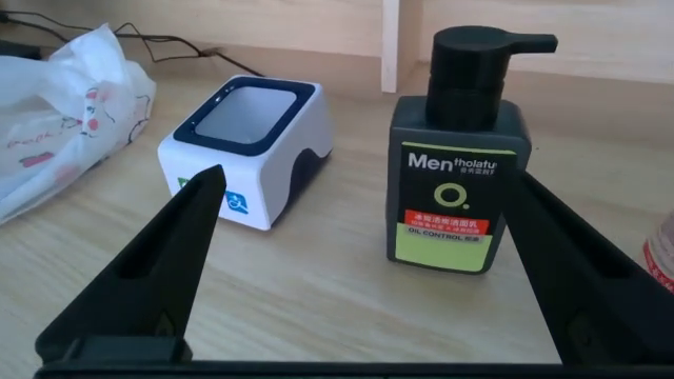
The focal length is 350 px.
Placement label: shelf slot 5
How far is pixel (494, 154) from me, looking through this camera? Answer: 152 millimetres
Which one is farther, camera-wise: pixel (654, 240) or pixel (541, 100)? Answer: pixel (541, 100)
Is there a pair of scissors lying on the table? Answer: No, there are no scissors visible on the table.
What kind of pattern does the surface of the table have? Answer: The surface of the table has a light wood-grain pattern.
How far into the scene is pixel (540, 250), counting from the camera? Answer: 94 millimetres
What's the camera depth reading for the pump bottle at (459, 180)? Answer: 164 millimetres
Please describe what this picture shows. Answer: The picture shows a wooden surface holding a white plastic bag with printed designs, a white and dark blue box-shaped device, and a dark pump bottle, with black gripper fingers in the foreground.
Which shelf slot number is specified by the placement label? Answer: The placement label specifies shelf slot 5.
